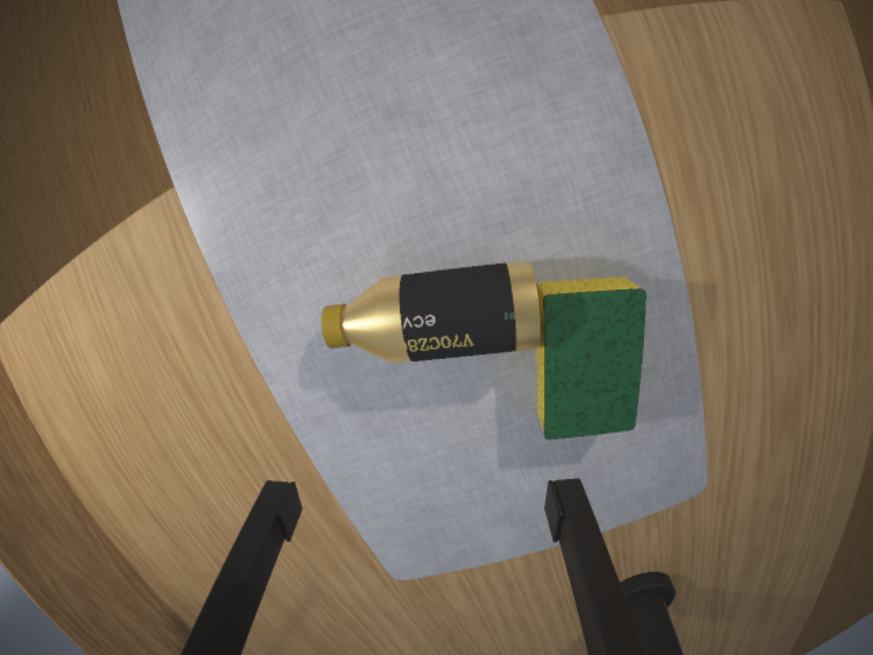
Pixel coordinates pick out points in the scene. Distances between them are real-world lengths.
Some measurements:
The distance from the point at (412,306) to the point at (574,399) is 13.2 centimeters.
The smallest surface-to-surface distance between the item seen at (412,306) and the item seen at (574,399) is 0.5 centimeters.
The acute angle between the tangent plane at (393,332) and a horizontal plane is 2°.
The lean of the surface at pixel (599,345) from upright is 90°.
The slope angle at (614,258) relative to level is 0°.
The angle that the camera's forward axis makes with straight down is 20°.
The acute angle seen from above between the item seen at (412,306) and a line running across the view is 8°.
